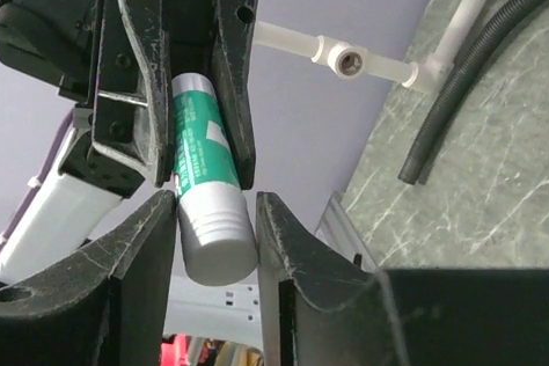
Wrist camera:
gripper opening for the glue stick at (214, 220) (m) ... 0.018
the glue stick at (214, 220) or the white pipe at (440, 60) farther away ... white pipe
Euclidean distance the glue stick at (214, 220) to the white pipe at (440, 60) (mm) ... 566
